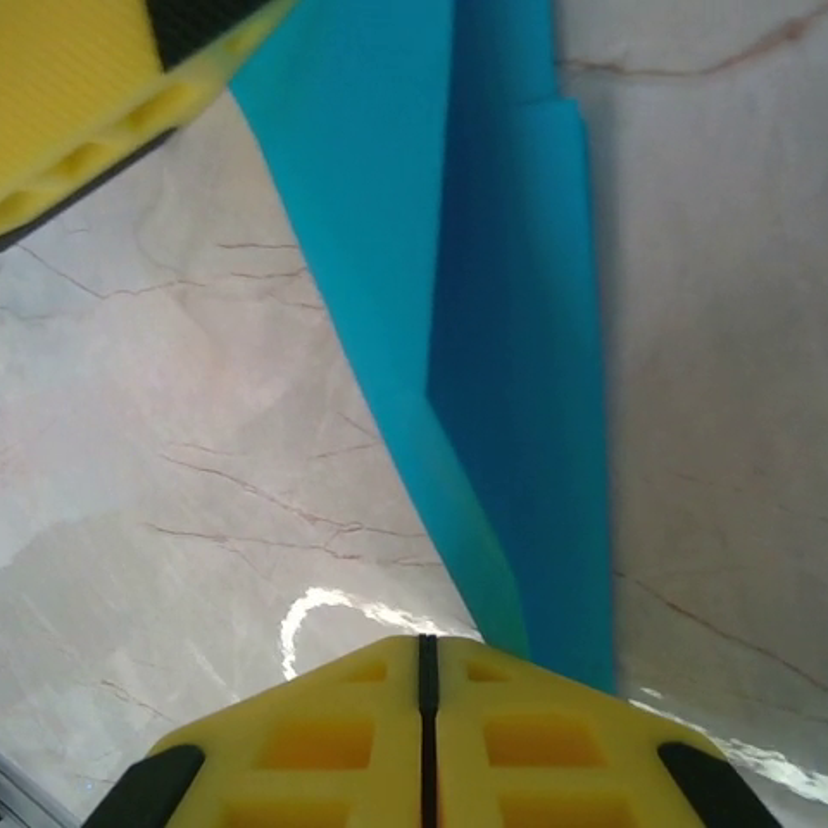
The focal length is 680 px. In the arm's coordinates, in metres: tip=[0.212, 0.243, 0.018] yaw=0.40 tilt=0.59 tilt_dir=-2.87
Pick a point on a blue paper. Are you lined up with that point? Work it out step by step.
Blue paper: at (420, 138)
Going straight down, the gripper lands at: (468, 627)
Gap right in the picture ≈ -0.004 m
Gap up in the picture ≈ 0.068 m
Picture right, in the arm's axes = (cos(yaw), sin(yaw)) = (cos(0.40), sin(0.40)) = (0.921, 0.389)
Picture up, in the arm's axes = (-sin(yaw), cos(yaw)) = (-0.389, 0.921)
Move = gap right × picture right + gap up × picture up = -0.004 × (0.921, 0.389) + 0.068 × (-0.389, 0.921) = (-0.030, 0.061) m
Goal = tip + move = (0.212, 0.243) + (-0.030, 0.061) = (0.182, 0.304) m
Distance to move = √((-0.030)² + 0.061²) = 0.068 m
Lined up (within 0.02 m)? 0.068 ≥ 0.02, so no
